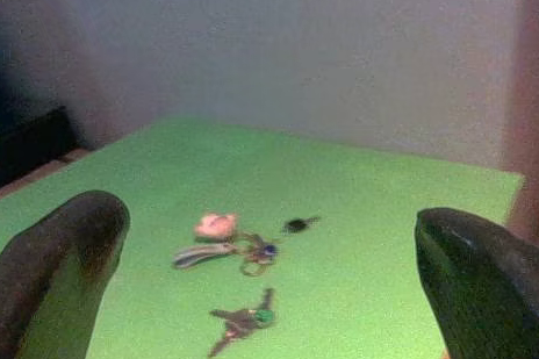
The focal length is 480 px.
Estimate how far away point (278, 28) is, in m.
0.63
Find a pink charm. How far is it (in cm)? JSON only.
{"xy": [216, 227], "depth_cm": 49.4}
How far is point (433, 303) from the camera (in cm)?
9.4
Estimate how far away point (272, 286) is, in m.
0.43
